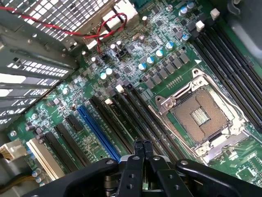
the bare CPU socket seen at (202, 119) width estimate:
4.8 cm
